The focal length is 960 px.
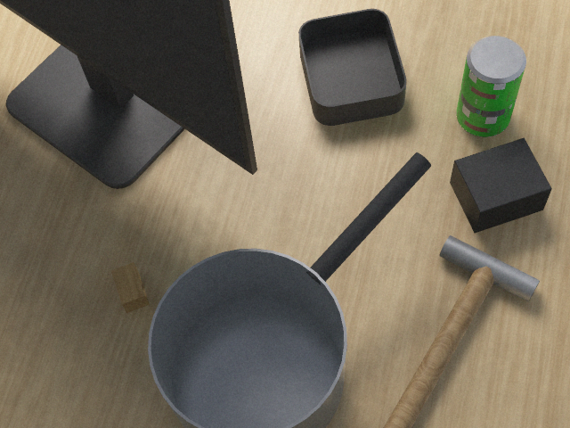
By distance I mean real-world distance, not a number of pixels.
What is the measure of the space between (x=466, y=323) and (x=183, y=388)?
1.044ft

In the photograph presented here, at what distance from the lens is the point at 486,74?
1.07m

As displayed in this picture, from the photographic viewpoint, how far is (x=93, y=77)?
1192mm

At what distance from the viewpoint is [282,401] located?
40.92 inches

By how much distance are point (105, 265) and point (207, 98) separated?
0.899ft

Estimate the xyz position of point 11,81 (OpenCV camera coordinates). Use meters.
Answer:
(-0.363, -0.175, 1.259)

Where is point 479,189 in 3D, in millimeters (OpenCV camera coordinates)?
(219, -28, 1086)

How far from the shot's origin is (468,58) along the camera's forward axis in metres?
1.09

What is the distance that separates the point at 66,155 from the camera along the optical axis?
3.926ft

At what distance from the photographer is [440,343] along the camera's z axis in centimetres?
103.8

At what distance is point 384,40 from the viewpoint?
49.22 inches

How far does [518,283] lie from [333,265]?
0.22m

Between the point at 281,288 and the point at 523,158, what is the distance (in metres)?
0.31

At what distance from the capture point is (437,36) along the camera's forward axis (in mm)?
1252

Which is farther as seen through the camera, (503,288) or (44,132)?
(44,132)

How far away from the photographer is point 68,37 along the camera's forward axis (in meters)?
1.11

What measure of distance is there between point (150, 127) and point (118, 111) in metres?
0.05

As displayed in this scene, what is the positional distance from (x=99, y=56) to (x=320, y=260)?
1.155 ft

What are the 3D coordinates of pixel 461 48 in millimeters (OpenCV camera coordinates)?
(228, -213, 1241)
